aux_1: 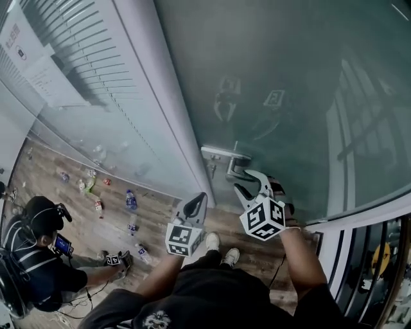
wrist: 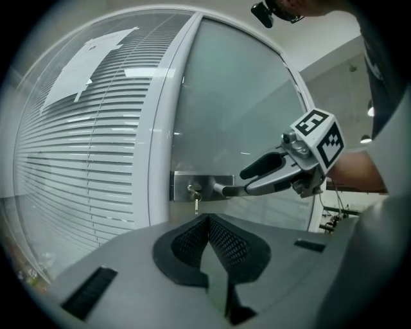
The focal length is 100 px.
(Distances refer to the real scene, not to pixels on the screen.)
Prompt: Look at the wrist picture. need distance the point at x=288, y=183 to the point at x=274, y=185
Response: about 1.1 inches

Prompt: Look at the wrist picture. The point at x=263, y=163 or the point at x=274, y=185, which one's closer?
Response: the point at x=274, y=185

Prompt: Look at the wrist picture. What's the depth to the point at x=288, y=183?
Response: about 5.5 inches

